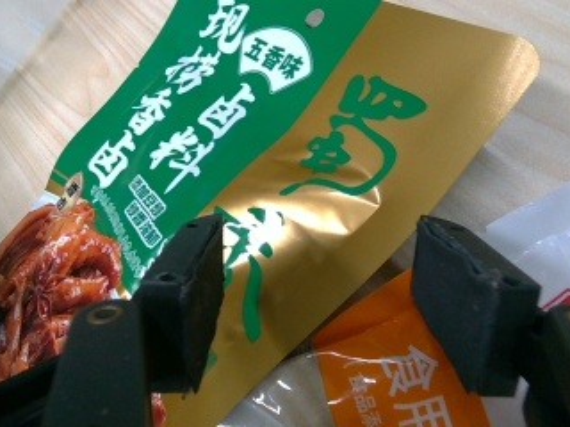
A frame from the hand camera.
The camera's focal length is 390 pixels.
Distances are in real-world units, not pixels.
Say how far the point at (25, 128) is from the point at (333, 258).
Answer:
That's roughly 19.6 cm.
Let me know the depth of the point at (25, 128).
Answer:
It's roughly 21.1 cm from the lens.
Check which of the point at (328, 175) and the point at (154, 54) is farther from the camera.
Answer:
It's the point at (154, 54).
Tell me the distance between the camera and the point at (333, 258).
Answer:
Close to 11.2 cm.
